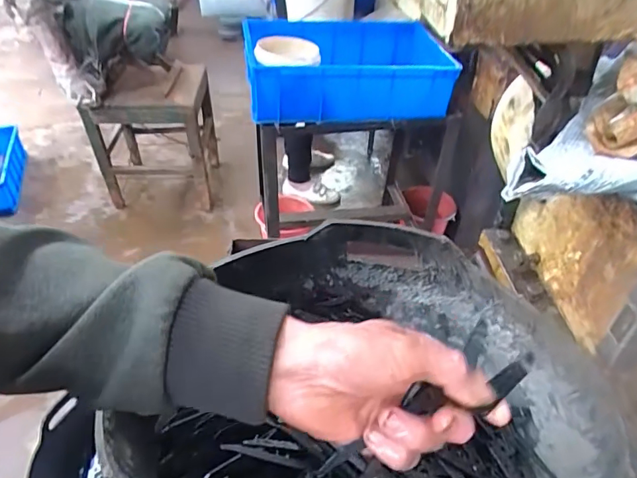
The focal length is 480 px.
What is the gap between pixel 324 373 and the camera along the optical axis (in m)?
0.27

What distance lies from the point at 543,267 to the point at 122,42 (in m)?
1.66

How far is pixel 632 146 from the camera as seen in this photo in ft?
1.37

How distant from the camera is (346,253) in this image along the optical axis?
1.841ft

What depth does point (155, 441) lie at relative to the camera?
46.9 cm

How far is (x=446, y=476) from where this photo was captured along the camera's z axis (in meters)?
0.43

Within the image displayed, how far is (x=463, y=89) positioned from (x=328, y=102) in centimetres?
68.4

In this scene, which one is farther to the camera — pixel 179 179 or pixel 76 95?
pixel 179 179

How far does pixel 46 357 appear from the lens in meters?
0.27

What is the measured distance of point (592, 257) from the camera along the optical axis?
0.55m

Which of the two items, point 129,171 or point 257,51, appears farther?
point 129,171

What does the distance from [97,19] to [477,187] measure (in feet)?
4.73

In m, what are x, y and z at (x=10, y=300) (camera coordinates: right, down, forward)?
(-0.178, 0.036, 0.277)

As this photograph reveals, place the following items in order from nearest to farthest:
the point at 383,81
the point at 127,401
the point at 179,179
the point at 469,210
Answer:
1. the point at 127,401
2. the point at 383,81
3. the point at 469,210
4. the point at 179,179

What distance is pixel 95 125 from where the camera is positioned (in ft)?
6.40

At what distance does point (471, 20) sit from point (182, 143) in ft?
6.73

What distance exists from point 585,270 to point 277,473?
1.364 feet

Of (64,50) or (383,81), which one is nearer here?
(383,81)

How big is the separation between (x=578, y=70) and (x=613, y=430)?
37.2 cm

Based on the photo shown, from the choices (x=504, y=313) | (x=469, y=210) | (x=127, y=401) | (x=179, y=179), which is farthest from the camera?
(x=179, y=179)

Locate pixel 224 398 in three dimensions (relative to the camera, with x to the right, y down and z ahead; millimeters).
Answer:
(-55, 93, 279)

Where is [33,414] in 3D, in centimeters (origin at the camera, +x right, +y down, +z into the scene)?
(-79.4, 49.0, 133.0)

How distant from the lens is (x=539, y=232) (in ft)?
2.16
